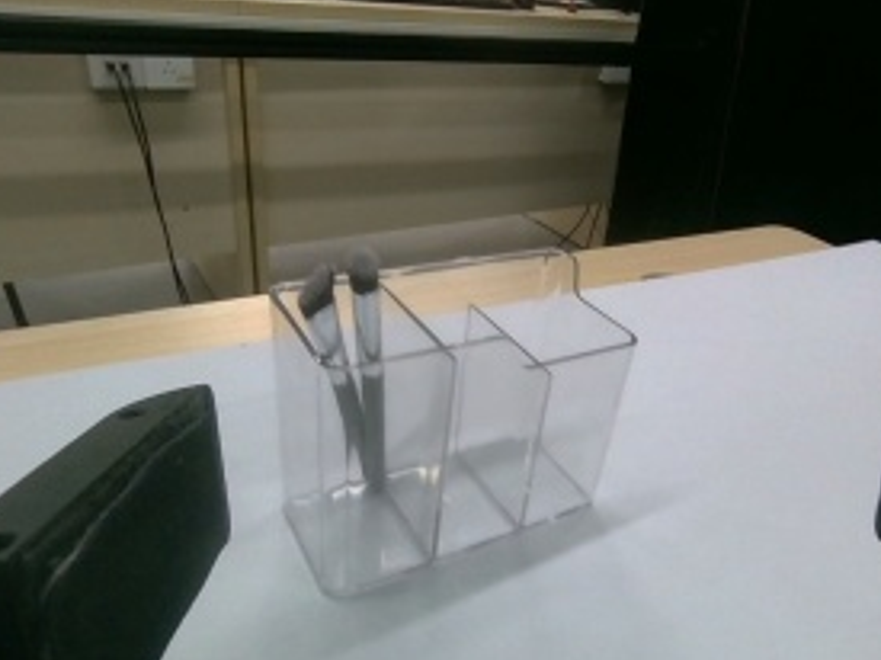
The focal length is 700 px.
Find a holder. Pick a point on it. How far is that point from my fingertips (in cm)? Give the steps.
Where the fingertips would meet: pixel (541, 411), depth: about 11.4 cm
Holder: pixel (478, 430), depth: about 24.5 cm
Ahead = object depth - fingertip depth = 24.5 - 11.4 = 13.1 cm
Right of the fingertips: about -1.1 cm
Down from the fingertips: about 1.6 cm
Distance = sqrt(ahead^2 + right^2 + down^2) = sqrt(13.1^2 + (-1.1)^2 + 1.6^2) = 13.2 cm
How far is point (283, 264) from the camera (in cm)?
171.2
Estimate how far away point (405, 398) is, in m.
0.220
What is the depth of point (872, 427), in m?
0.395
